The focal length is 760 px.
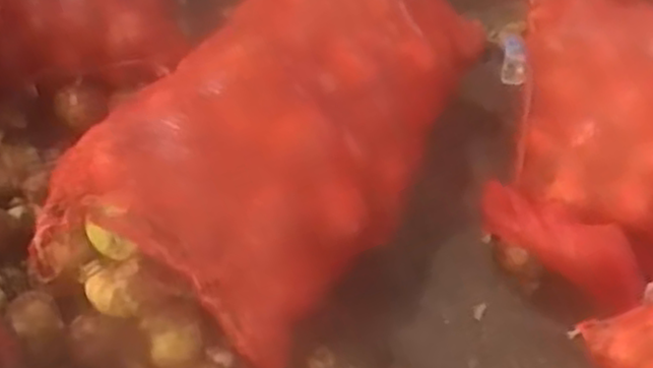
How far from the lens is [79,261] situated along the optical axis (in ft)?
3.035

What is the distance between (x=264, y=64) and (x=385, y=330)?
422 millimetres

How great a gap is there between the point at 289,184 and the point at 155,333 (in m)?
0.246

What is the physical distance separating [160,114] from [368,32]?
0.377 m

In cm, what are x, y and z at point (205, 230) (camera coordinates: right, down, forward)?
(-14.6, 5.6, 92.1)

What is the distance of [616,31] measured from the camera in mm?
1287

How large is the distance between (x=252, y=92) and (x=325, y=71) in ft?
0.426

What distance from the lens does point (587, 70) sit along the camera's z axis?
1299mm

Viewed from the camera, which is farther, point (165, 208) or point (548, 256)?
point (548, 256)

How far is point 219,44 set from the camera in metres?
1.061

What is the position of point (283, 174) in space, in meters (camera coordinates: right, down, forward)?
(-0.055, -0.012, 0.974)

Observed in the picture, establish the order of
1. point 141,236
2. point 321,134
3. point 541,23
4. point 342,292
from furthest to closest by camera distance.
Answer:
point 541,23
point 342,292
point 321,134
point 141,236

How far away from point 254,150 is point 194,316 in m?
0.220

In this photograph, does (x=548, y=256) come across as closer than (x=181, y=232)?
No

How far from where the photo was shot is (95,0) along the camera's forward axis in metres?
1.249

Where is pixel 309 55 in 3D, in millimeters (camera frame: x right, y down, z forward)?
(-25, -182, 1079)

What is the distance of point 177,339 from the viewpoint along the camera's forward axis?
3.014 feet

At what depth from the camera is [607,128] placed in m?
1.174

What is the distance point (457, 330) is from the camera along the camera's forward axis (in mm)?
1120

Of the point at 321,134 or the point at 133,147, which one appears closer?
the point at 133,147

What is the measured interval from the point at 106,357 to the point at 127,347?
0.027 metres

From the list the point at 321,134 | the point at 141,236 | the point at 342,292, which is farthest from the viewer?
the point at 342,292

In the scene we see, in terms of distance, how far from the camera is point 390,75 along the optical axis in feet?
3.891
